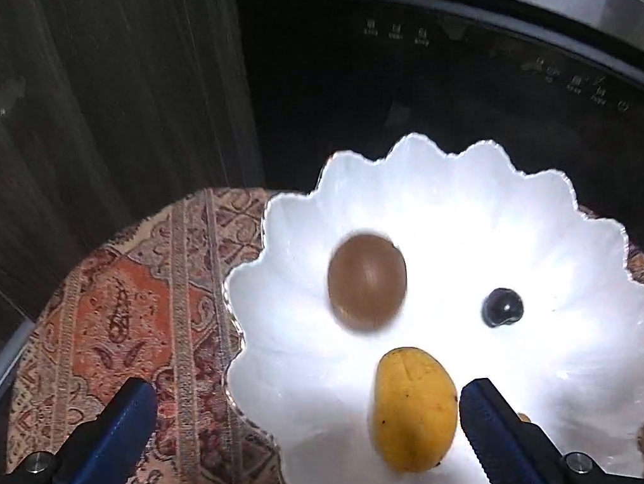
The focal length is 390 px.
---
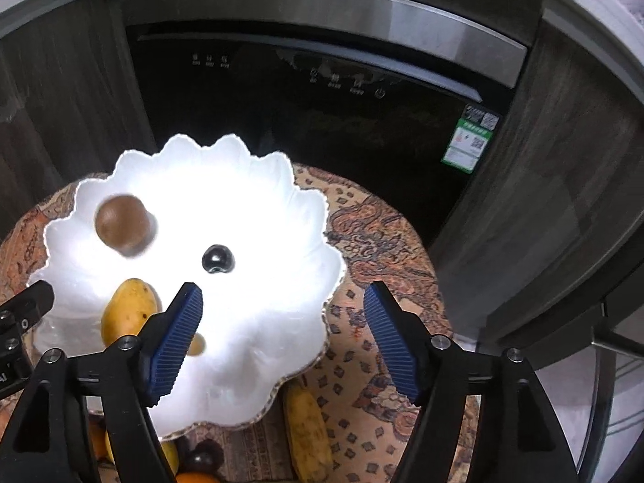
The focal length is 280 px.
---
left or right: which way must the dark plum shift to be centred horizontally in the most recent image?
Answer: right
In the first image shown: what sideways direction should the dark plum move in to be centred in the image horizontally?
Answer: left
